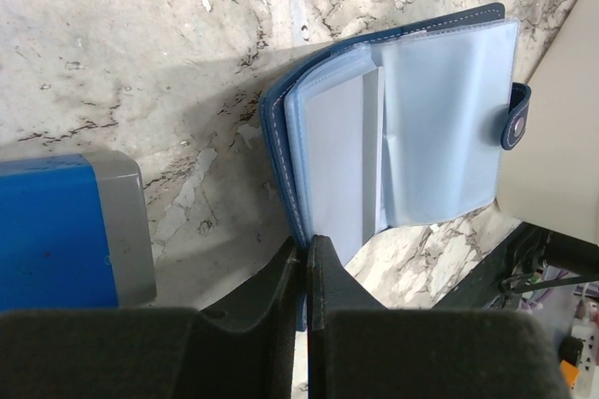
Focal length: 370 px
### Hey, is the hand aimed at the card holder at x=392, y=114 to within about 3 cm? Return a boolean.
False

### Does the TCP fall short of the card holder at x=392, y=114 after 3 cm along its heading? Return a boolean.
True

